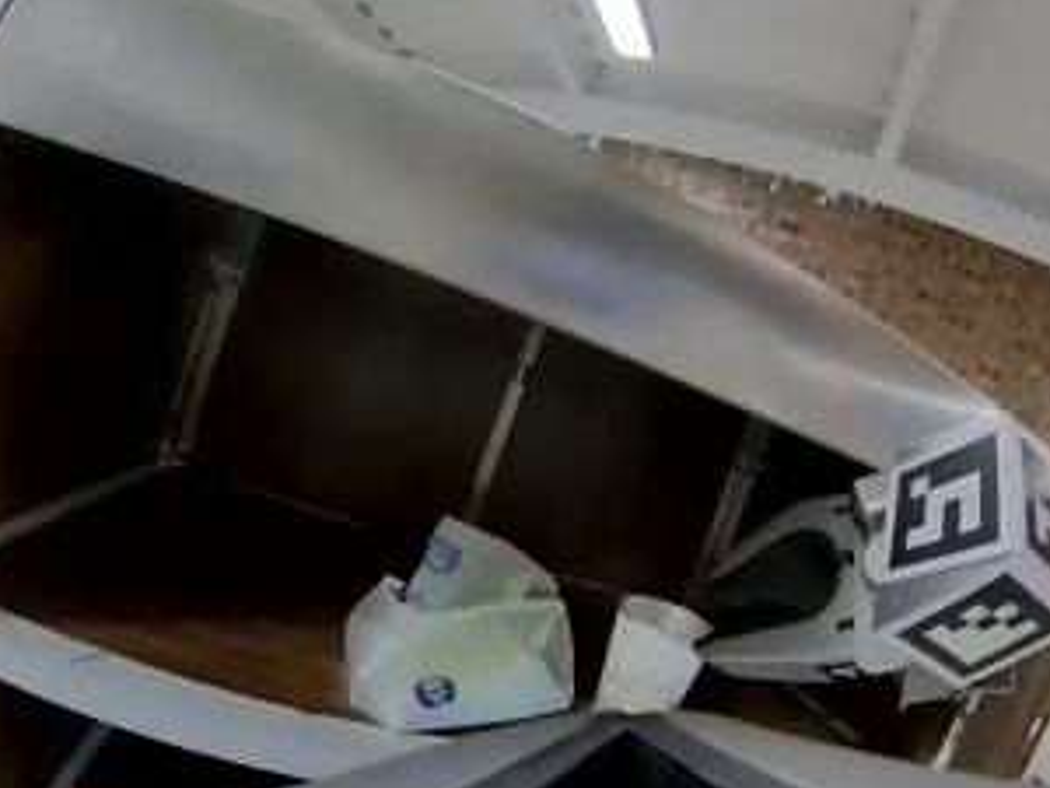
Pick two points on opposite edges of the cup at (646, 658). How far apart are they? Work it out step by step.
True size ≈ 6.3 cm
Edge pixels: (606, 649), (698, 670)
Size in pixels = √((698 − 606)² + (670 − 649)²) = 94 px
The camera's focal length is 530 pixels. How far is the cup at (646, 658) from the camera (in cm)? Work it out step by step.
Distance from the camera = focal length × true size ÷ size in pixels = 530 × 6.3 ÷ 94 = 35.5 cm
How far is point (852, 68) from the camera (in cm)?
181.0
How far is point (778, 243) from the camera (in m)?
2.403
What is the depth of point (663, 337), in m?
0.229
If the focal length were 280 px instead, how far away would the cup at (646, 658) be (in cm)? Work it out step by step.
Distance from the camera = focal length × true size ÷ size in pixels = 280 × 6.3 ÷ 94 = 18.8 cm
